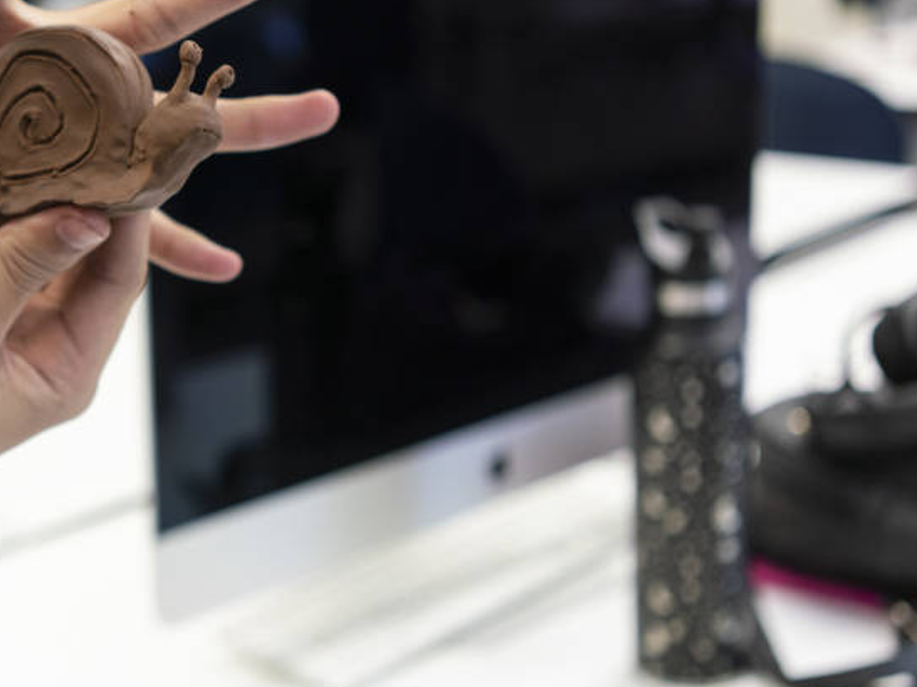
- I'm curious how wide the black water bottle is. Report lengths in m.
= 0.07
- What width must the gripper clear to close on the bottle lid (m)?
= 0.05
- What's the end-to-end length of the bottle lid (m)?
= 0.08
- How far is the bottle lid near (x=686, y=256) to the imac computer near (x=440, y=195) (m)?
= 0.17
